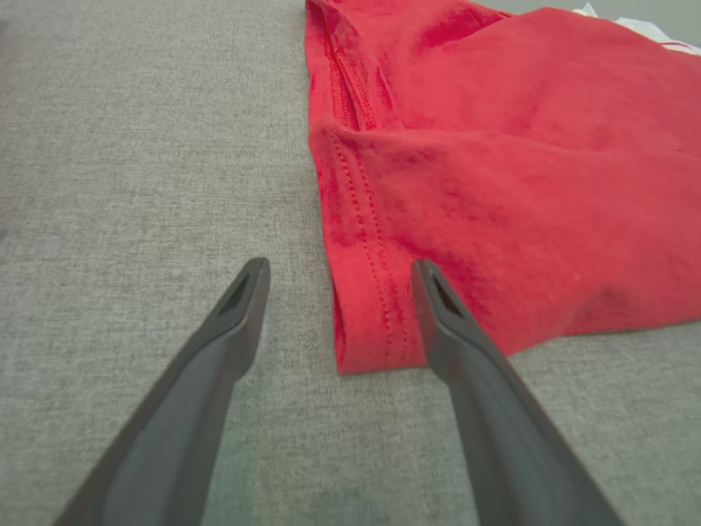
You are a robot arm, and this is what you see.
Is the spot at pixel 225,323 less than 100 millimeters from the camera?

Yes

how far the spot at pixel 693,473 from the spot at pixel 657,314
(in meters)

Around 0.051 meters

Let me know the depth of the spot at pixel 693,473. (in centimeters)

Around 11.3 centimeters

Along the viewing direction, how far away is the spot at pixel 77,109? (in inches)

Around 5.8 inches

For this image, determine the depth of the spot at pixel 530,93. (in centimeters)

Around 19.5 centimeters

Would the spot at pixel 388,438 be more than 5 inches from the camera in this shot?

No

